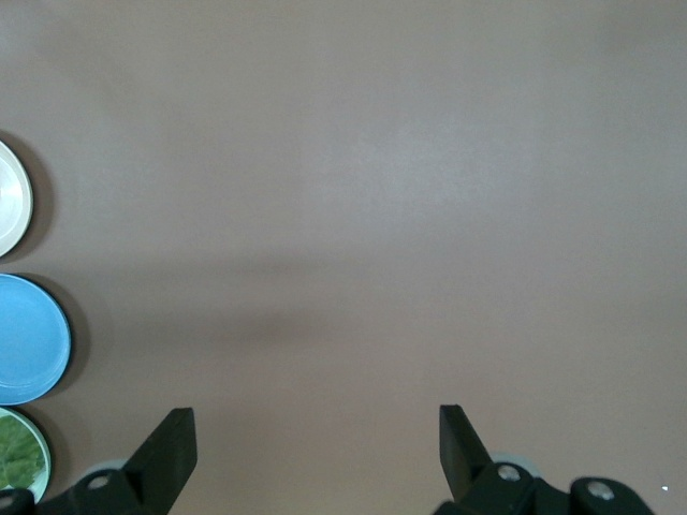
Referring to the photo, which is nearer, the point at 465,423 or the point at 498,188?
the point at 465,423

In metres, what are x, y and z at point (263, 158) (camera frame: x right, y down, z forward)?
(-0.119, -0.145, 0.596)

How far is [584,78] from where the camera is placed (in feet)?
1.916

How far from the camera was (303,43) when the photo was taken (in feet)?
1.896

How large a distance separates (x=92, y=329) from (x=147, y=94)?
358 millimetres

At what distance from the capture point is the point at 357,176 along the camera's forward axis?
1.967 ft

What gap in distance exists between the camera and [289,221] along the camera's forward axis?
0.607 metres

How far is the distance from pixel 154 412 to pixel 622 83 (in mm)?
848

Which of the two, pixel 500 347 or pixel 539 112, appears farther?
pixel 500 347

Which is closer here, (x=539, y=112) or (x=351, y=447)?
(x=539, y=112)

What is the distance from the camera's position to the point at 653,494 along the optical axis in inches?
25.95

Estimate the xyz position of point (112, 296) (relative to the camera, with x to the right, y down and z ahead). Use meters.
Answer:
(-0.351, 0.056, 0.619)

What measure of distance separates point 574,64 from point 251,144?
472mm

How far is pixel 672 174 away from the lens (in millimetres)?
600

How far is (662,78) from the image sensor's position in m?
0.584

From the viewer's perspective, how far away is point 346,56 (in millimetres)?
580

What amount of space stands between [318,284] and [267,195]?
0.490 feet
